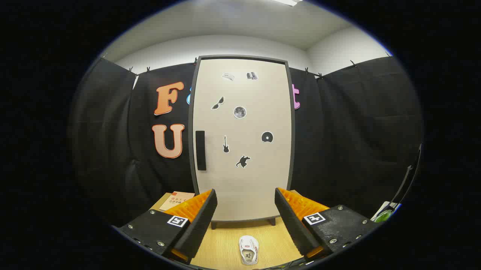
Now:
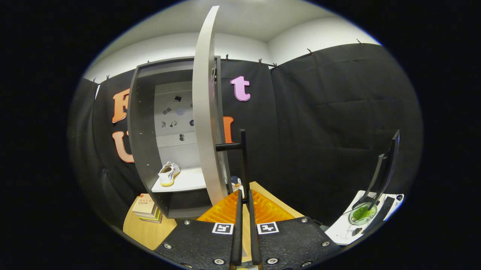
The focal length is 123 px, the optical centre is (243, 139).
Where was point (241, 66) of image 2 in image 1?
[291, 74]
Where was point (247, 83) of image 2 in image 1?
[297, 91]
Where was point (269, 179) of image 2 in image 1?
[308, 188]
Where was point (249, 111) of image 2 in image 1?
[298, 119]
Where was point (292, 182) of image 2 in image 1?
[328, 192]
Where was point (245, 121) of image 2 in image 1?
hidden
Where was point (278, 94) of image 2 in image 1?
[325, 105]
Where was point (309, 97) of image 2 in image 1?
[353, 110]
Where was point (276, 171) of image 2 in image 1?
[316, 180]
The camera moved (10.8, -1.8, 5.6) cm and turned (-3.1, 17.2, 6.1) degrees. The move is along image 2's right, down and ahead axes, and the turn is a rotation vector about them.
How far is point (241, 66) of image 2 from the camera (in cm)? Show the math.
In image 1: (291, 74)
Lens distortion: too large to triangulate
Estimated depth ≈ 97.0 cm
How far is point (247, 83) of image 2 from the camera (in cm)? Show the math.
In image 1: (297, 91)
Lens distortion: too large to triangulate
Estimated depth ≈ 100.9 cm
